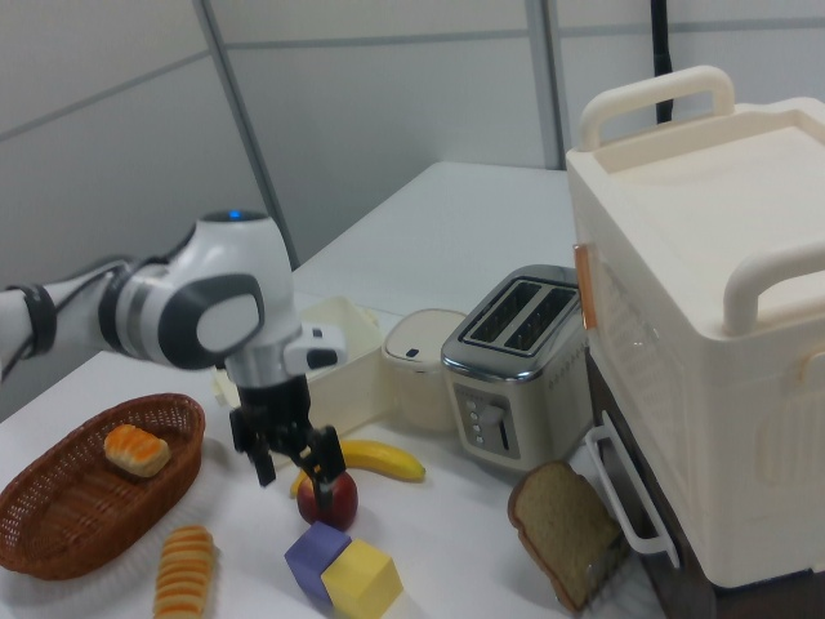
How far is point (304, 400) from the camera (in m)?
0.853
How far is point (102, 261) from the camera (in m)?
0.776
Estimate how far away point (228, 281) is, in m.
0.727
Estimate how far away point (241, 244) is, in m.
0.746
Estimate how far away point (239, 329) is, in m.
0.732
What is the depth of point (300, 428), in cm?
85.2
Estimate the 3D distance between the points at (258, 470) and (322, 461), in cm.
12.2
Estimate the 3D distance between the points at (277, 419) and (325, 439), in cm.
5.5
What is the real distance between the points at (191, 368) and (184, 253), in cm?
10.9
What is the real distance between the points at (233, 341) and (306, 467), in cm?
20.1
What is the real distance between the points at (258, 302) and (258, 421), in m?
0.153
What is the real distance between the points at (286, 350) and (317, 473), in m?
0.154
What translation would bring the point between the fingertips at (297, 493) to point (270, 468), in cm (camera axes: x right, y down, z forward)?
-3.6, -2.5, 2.0
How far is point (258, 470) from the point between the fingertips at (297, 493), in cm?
5.4
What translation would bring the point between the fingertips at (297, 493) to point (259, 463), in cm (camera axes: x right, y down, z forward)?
-4.5, -3.4, 0.4
